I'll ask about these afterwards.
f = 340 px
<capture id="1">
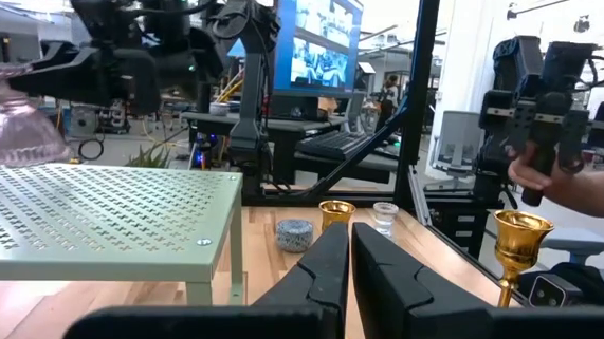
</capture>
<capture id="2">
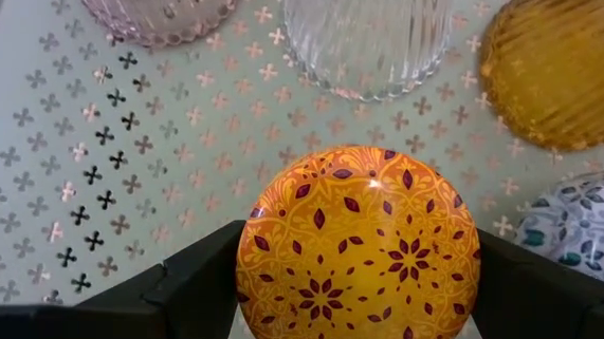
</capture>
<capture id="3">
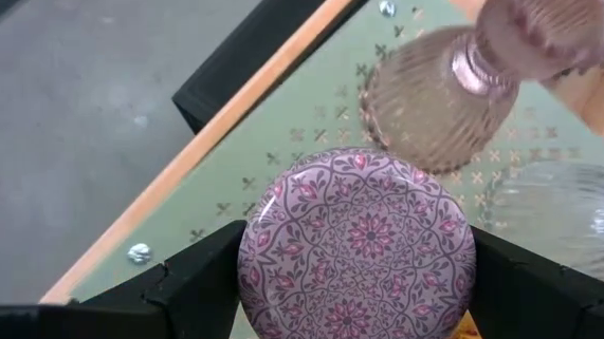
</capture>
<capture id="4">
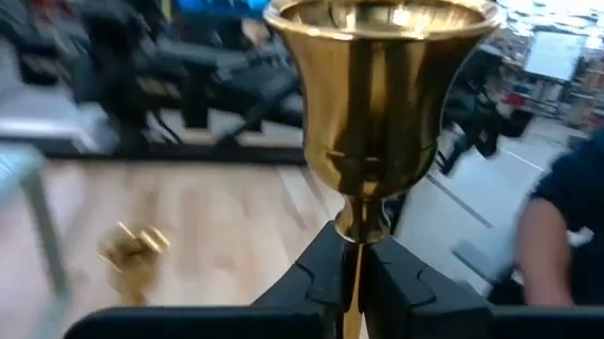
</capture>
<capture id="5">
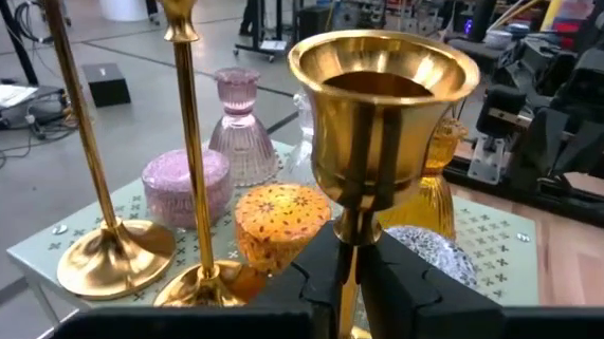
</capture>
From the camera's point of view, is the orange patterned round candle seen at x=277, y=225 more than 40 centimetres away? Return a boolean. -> False
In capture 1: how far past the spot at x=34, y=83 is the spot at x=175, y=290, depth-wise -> 9.6 centimetres behind.
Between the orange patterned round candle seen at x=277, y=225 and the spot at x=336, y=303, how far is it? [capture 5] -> I get 14.1 centimetres.
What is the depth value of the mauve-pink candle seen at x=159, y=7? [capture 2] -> 13.4 centimetres or so.
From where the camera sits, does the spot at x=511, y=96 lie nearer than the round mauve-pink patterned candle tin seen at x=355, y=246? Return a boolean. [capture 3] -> False
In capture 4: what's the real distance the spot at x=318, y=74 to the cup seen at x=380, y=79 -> Looks like 1.2 centimetres.
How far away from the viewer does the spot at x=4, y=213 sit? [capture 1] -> 25.8 centimetres or so.
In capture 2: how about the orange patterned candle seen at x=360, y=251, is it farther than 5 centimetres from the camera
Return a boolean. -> True
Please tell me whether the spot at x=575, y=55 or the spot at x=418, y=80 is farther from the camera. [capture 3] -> I'd go with the spot at x=418, y=80.
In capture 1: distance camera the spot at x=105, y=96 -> The camera is 34.9 centimetres from the spot at x=105, y=96.
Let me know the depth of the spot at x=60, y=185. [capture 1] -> It's 32.1 centimetres away.
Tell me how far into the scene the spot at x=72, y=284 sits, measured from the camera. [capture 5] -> 20.9 centimetres, roughly.
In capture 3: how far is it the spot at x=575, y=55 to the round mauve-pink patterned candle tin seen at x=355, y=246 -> Straight line: 8.2 centimetres.
